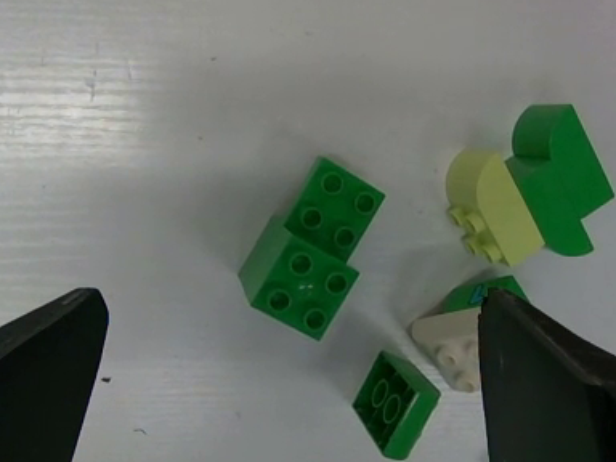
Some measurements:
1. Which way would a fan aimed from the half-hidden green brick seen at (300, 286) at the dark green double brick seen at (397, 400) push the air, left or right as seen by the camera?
right
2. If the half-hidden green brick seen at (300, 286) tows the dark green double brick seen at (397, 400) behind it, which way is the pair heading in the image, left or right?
left
